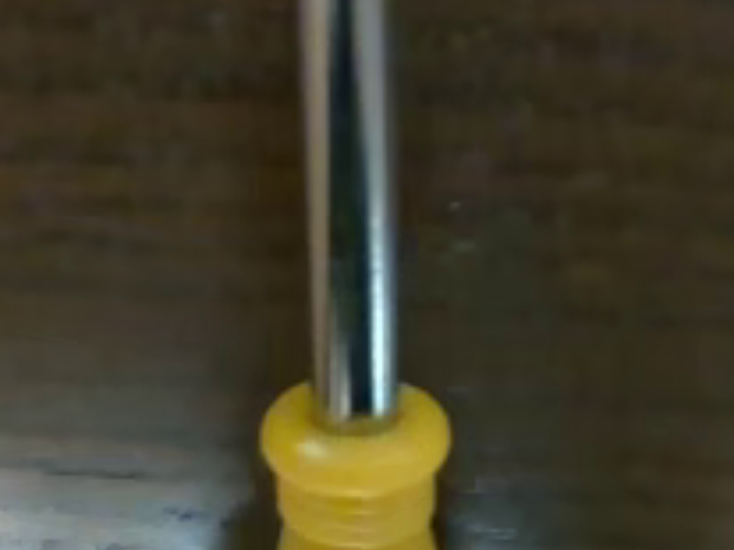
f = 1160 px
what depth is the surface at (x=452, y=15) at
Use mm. 65 millimeters
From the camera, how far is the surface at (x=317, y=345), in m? 0.067 meters
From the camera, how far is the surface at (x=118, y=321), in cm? 7.2 centimeters
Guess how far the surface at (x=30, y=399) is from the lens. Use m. 0.073 meters
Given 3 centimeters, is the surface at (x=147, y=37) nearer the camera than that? no
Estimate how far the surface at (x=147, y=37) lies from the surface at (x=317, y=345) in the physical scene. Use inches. 0.8 inches
